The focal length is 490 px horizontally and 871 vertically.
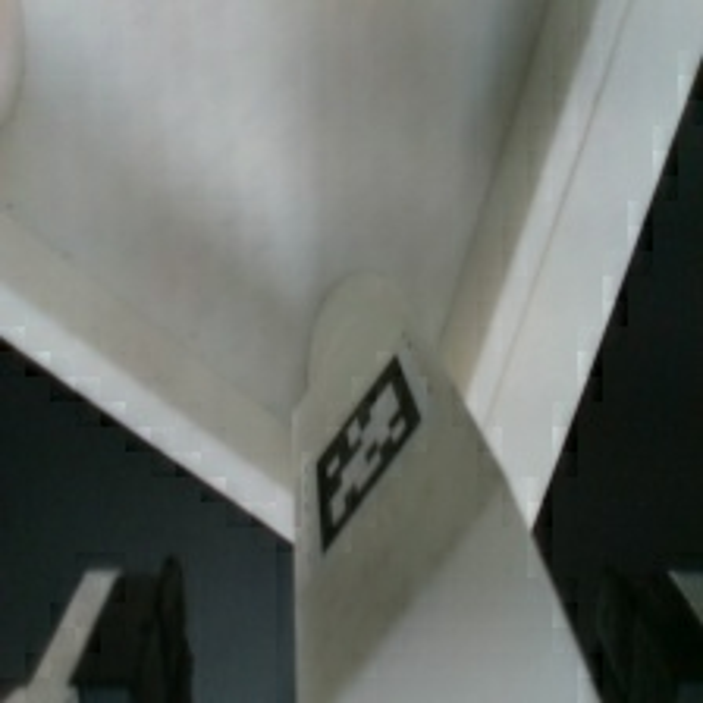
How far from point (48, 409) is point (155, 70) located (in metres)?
0.062

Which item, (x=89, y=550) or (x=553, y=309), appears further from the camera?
(x=89, y=550)

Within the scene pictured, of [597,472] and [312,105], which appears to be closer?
[312,105]

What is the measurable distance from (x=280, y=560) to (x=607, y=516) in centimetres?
11.1

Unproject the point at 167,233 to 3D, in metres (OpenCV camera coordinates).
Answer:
(-0.051, -0.017, 0.135)

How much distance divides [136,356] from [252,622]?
0.211 ft

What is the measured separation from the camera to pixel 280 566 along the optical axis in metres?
0.158

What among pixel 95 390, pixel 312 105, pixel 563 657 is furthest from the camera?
pixel 312 105

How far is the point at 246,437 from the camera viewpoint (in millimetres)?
129

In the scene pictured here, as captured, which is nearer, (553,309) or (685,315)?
(553,309)

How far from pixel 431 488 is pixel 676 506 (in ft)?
0.483

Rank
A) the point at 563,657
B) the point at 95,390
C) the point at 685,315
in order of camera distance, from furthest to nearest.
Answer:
the point at 685,315
the point at 95,390
the point at 563,657

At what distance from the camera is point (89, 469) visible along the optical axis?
5.69 inches

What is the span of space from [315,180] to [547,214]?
2.41 inches

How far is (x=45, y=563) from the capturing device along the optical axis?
147 mm

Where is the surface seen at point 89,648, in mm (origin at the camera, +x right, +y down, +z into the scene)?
(-37, 24, 69)

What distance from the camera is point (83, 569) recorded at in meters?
0.149

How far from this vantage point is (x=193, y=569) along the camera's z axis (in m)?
0.154

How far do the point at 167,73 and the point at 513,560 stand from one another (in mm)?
111

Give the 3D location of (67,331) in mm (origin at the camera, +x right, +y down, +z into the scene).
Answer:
(-65, -2, 113)

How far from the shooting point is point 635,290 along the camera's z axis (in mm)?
158

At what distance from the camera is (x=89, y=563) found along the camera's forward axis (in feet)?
0.489

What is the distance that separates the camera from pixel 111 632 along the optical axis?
72 millimetres
